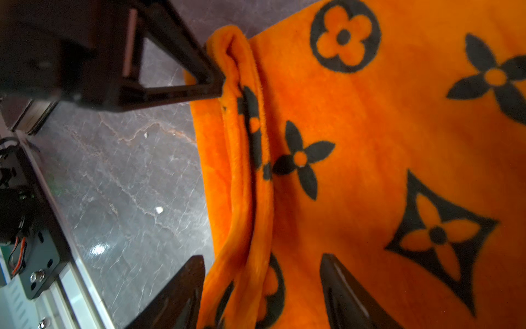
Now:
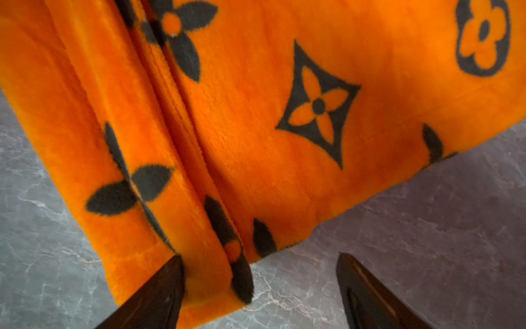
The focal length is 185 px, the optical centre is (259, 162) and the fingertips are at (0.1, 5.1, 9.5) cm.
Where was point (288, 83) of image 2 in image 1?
[400, 208]
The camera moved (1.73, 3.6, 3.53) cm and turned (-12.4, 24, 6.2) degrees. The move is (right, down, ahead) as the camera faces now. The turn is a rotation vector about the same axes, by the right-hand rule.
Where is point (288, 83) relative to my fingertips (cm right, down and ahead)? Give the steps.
In image 1: (400, 208)
Lens distortion: small, but non-square pixels can throw off triangulation
Depth ≈ 11.3 cm
Right of the camera ≈ 1.8 cm
Down from the camera ≈ -4.5 cm
Offset = (right, down, depth) − fingertips = (1.8, -4.5, 11.3) − (0.1, 5.1, 9.5) = (1.7, -9.6, 1.8) cm
Between the fingers? no
